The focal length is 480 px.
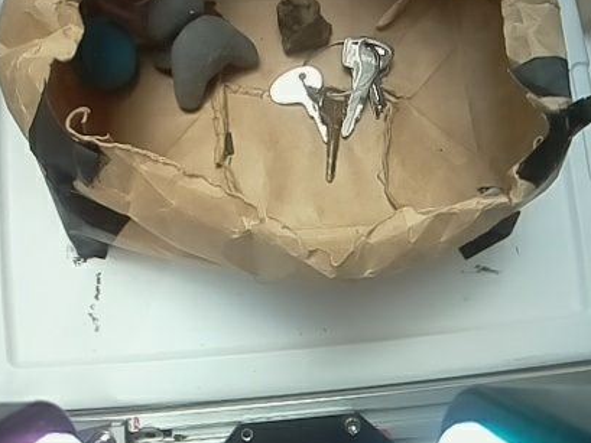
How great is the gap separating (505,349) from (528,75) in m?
0.163

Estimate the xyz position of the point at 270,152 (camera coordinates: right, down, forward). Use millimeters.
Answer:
(-15, -43, 302)

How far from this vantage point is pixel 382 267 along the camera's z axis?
0.176 metres

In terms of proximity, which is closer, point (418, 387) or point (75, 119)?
point (75, 119)

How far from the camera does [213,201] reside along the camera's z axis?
166mm

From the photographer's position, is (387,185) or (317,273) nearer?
(317,273)

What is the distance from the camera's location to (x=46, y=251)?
0.279 metres

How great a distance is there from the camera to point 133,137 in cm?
29.3

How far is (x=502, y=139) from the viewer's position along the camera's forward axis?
295mm

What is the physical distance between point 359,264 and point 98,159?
0.101 meters

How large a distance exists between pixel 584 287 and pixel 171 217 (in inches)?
10.11

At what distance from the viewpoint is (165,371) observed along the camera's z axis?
0.890ft

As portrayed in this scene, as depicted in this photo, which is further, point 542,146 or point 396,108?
point 396,108

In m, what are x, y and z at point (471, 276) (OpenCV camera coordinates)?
(0.106, 0.033, 0.295)

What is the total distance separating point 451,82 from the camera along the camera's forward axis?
31.5 cm

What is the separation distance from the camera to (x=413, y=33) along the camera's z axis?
1.047ft

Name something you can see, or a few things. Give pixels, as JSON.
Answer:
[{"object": "paper-lined basket", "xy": [281, 221]}]

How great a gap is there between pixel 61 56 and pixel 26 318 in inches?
6.54
